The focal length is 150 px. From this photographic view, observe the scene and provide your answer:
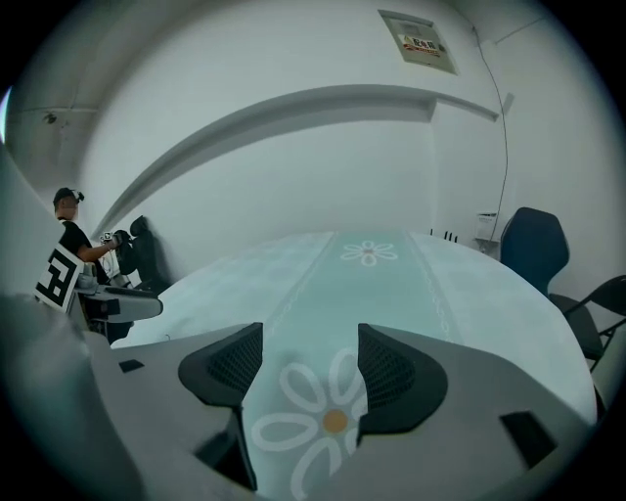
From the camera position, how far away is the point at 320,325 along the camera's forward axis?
196 millimetres

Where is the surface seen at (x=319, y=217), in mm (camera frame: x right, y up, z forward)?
(45, 213, 925)

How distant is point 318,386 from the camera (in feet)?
0.40

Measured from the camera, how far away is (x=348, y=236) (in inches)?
20.41

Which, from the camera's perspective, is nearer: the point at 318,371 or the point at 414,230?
the point at 318,371

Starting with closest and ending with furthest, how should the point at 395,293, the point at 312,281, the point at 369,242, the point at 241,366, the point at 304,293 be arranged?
the point at 241,366 → the point at 395,293 → the point at 304,293 → the point at 312,281 → the point at 369,242

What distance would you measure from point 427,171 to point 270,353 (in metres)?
1.19

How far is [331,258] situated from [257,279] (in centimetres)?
19.4

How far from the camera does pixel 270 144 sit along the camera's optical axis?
0.77 m

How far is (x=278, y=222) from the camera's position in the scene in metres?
0.95

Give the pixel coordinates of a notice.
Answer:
(420, 42)

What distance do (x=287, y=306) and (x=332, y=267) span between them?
14.3cm

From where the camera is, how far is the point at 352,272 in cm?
30.2

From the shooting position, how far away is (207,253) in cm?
109.7

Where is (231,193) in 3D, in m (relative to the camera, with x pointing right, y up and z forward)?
(-0.551, 0.394, 0.894)

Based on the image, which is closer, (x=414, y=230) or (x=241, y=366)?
(x=241, y=366)

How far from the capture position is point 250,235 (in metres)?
1.00

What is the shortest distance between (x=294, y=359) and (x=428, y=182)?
3.805ft
